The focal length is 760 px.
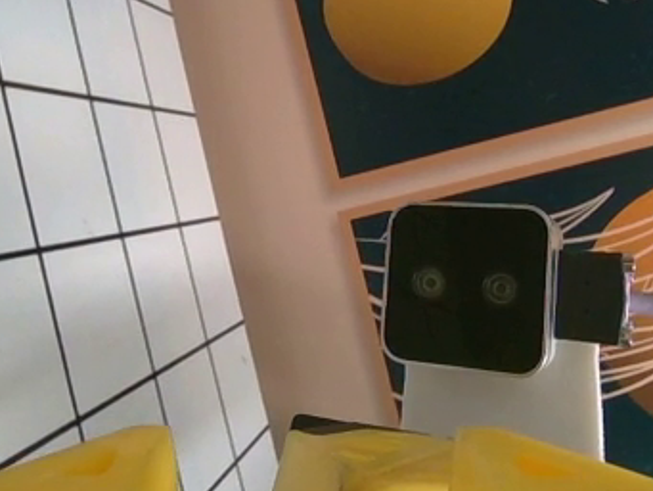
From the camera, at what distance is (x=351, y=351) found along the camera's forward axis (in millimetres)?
761

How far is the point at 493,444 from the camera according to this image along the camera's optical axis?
0.283ft

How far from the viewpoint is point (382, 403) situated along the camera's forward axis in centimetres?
75.9

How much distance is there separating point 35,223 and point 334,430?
1.080 feet

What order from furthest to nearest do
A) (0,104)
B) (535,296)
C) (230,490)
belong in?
(230,490)
(0,104)
(535,296)

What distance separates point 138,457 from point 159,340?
484 millimetres

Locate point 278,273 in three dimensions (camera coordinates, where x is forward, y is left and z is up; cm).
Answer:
(76.7, 4.8, -2.7)

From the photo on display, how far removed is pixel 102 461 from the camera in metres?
0.08

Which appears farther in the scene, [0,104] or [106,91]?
[106,91]

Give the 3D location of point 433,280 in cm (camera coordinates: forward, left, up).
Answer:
(19.6, -2.7, -0.9)

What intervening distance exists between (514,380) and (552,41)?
1.853 feet

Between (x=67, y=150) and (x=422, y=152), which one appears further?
(x=422, y=152)

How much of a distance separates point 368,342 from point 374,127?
21.1 cm

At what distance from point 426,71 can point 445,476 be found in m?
0.64

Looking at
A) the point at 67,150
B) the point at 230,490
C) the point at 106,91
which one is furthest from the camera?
the point at 230,490

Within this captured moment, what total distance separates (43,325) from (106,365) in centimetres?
6.6

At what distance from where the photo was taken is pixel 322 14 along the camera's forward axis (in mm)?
739

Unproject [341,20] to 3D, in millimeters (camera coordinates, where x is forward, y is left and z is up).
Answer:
(735, -15, 223)

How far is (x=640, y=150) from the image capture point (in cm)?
68.5

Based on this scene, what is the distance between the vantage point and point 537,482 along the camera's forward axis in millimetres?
77

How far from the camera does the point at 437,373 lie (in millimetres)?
203

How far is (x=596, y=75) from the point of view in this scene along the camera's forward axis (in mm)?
688
